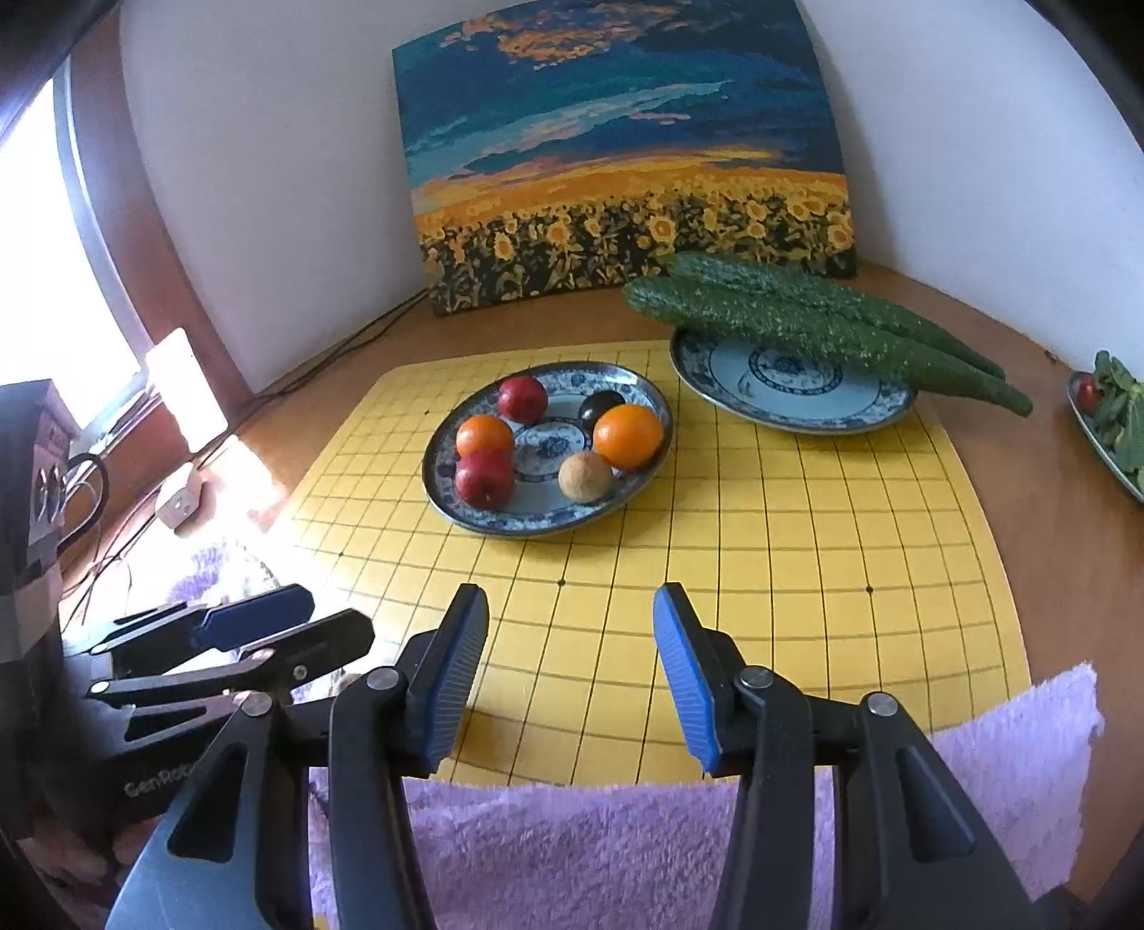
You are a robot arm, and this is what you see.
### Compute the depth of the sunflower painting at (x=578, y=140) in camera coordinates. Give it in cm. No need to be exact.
Roughly 36 cm

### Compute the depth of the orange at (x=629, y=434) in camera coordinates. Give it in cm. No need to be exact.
Roughly 21 cm

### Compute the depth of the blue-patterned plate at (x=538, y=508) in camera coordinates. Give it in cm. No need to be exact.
Roughly 23 cm

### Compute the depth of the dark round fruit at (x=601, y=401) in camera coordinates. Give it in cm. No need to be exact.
Roughly 24 cm

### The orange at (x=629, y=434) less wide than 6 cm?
Yes

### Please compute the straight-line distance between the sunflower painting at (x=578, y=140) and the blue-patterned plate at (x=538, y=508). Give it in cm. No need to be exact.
Roughly 40 cm

